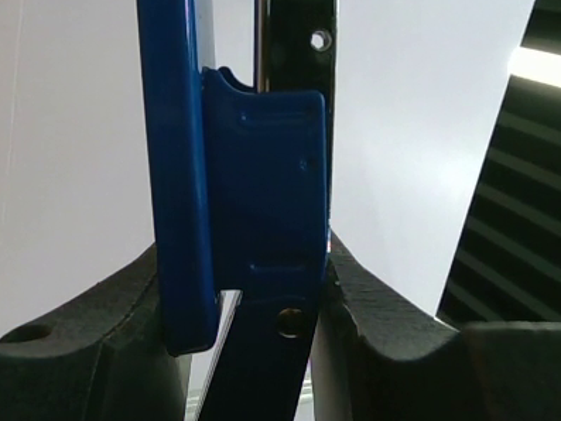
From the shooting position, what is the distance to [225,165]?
0.094 metres

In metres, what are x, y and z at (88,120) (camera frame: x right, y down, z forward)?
(-0.206, -0.096, 0.581)

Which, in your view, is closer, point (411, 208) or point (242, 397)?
point (242, 397)

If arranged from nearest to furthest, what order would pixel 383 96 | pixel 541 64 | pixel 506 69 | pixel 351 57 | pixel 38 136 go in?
pixel 38 136
pixel 351 57
pixel 383 96
pixel 506 69
pixel 541 64

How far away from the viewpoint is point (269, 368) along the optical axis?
4.25 inches

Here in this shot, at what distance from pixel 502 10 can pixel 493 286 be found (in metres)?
1.378

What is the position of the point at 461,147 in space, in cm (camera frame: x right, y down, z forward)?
(26.6, -9.3, 80.4)

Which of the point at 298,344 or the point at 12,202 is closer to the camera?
the point at 298,344

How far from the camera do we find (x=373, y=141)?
73.6cm

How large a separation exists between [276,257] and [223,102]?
0.029 metres

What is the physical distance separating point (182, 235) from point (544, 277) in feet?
6.058

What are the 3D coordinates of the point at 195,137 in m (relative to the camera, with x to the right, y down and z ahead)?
(-0.014, -0.012, 0.090)

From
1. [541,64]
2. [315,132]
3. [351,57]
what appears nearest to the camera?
[315,132]

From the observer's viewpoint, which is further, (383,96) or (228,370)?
(383,96)

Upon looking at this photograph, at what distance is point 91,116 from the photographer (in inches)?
22.85

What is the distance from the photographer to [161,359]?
9.2 centimetres

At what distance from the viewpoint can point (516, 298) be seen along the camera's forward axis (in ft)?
6.029

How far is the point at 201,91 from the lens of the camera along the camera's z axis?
3.60 inches

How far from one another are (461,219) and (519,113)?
1.124 meters

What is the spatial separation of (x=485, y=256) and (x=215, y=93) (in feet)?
6.622

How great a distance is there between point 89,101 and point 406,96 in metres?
0.404

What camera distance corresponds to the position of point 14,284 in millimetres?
625

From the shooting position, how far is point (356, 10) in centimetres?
64.7
